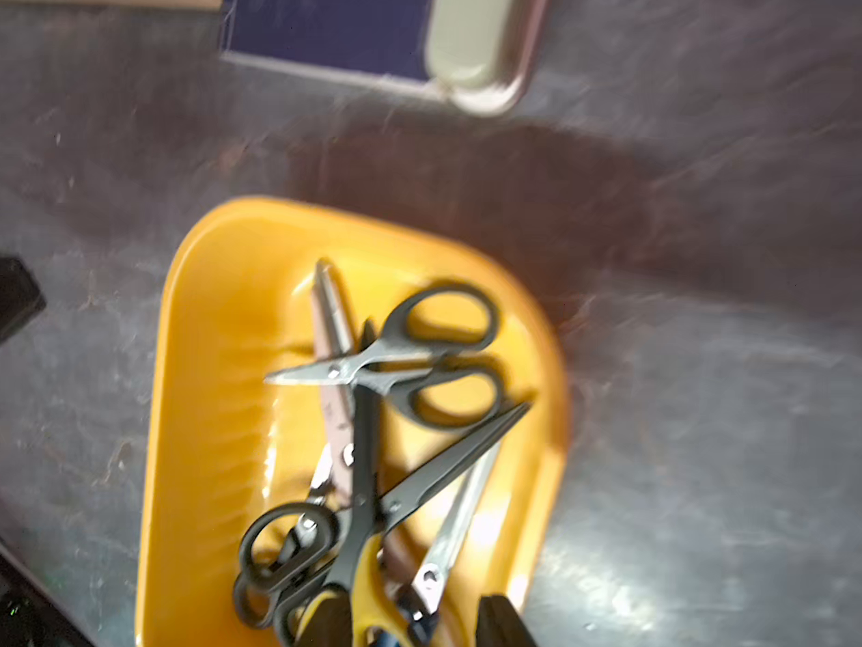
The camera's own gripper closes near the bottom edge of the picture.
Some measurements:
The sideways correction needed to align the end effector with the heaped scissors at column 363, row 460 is 2 cm to the left.
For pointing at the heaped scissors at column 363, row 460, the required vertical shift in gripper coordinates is down.
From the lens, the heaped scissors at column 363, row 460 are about 22 cm away.
